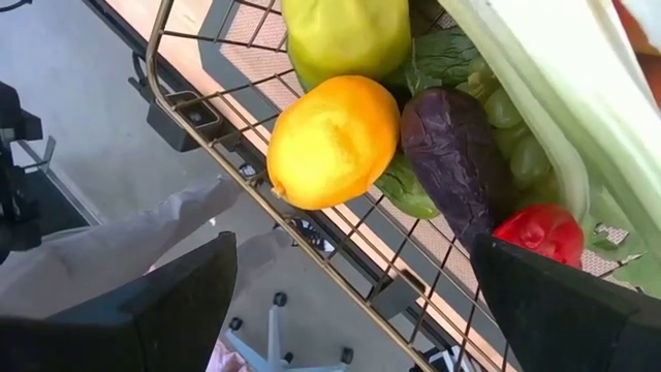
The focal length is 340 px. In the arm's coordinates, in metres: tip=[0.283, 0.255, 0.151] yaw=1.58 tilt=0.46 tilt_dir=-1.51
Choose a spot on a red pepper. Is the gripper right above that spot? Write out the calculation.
Red pepper: pixel (542, 228)
Where the gripper would land: (418, 172)
Offset right in the picture ≈ 0.056 m
Offset up in the picture ≈ -0.004 m
Picture right, in the arm's axes = (cos(yaw), sin(yaw)) = (cos(1.58), sin(1.58)) = (-0.009, 1.000)
Picture up, in the arm's axes = (-sin(yaw), cos(yaw)) = (-1.000, -0.009)
Move = offset right × picture right + offset up × picture up = 0.056 × (-0.009, 1.000) + (-0.004) × (-1.000, -0.009) = (0.003, 0.056) m
Target = tip + move = (0.283, 0.255) + (0.003, 0.056) = (0.286, 0.311) m
Distance to move = √(0.003² + 0.056²) = 0.056 m
Lined up (within 0.02 m)? 0.056 ≥ 0.02, so no
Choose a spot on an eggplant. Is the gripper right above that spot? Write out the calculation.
Eggplant: pixel (460, 166)
Where the gripper would land: (418, 172)
Offset right in the picture ≈ 0.022 m
Offset up in the picture ≈ 0.014 m
Picture right, in the arm's axes = (cos(yaw), sin(yaw)) = (cos(1.58), sin(1.58)) = (-0.009, 1.000)
Picture up, in the arm's axes = (-sin(yaw), cos(yaw)) = (-1.000, -0.009)
Move = offset right × picture right + offset up × picture up = 0.022 × (-0.009, 1.000) + 0.014 × (-1.000, -0.009) = (-0.014, 0.022) m
Target = tip + move = (0.283, 0.255) + (-0.014, 0.022) = (0.269, 0.277) m
Distance to move = √((-0.014)² + 0.022²) = 0.026 m
Lined up (within 0.02 m)? 0.026 ≥ 0.02, so no
